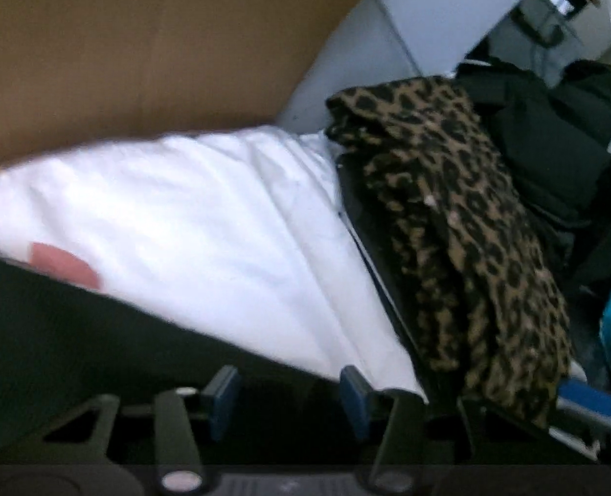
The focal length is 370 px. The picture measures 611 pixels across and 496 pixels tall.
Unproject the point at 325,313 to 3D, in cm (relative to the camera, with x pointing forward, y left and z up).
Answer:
(21.7, -1.2, -4.0)

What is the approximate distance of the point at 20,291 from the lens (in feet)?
0.454

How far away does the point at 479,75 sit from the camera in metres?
0.386

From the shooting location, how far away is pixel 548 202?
1.087 feet

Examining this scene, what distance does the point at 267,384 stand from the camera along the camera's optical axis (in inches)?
5.97

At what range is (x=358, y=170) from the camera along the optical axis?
269 mm

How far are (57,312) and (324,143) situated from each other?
239mm

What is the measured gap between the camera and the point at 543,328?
23.2cm

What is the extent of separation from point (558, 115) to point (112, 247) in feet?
1.579

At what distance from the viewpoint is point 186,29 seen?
0.179m

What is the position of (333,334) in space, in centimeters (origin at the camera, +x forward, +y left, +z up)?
(21.1, -1.7, -5.2)

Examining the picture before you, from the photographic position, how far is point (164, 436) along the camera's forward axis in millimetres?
69

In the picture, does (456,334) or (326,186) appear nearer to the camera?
(456,334)

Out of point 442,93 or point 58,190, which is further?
point 442,93

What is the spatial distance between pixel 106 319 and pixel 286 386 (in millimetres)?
92

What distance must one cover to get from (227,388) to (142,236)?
0.401 ft

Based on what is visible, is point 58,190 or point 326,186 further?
point 326,186
